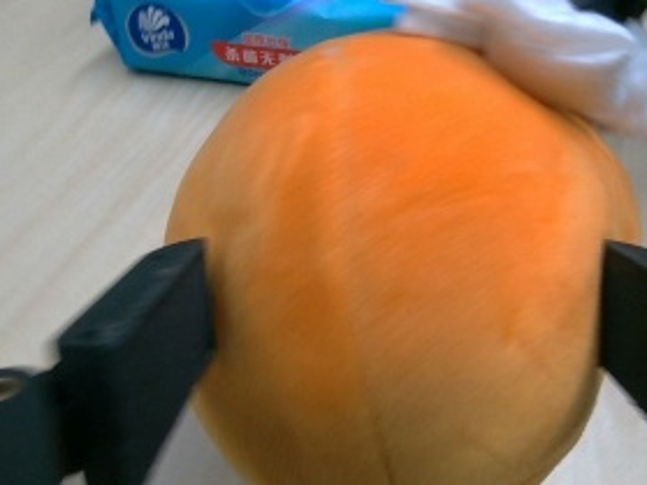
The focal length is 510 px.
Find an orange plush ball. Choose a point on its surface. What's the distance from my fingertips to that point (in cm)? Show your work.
Where the fingertips would meet: pixel (400, 268), depth ≈ 11.4 cm
Orange plush ball: pixel (400, 279), depth ≈ 7.8 cm
Forward = object depth − fingertip depth = 7.8 − 11.4 = -3.6 cm
Right of the fingertips ≈ -0.3 cm
Down from the fingertips ≈ -0.1 cm
Total distance = √(forward² + right² + down²) = √((-3.6)² + (-0.3)² + (-0.1)²) = 3.6 cm
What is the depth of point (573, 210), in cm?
8.6
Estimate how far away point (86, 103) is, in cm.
27.7
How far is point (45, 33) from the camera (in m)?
0.326
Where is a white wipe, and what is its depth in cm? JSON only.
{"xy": [562, 49], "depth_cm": 9.7}
